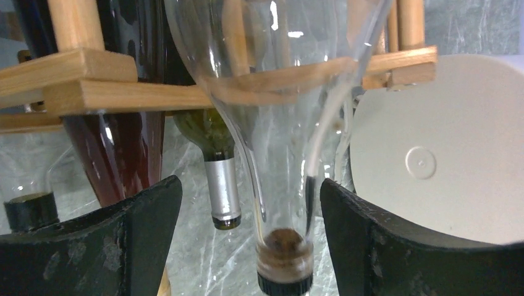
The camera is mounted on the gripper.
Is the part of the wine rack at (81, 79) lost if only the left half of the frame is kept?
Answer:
no
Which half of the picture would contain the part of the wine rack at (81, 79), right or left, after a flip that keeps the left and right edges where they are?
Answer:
left
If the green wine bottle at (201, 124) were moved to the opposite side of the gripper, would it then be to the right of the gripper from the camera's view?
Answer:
yes
